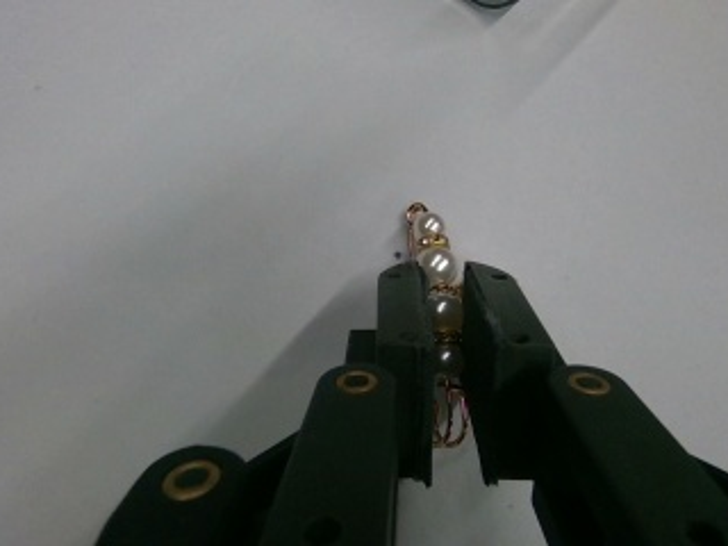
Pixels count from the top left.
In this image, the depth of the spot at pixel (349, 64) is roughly 5.7 inches.
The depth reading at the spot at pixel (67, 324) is 4.4 inches.
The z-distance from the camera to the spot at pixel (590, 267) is 5.0 inches.
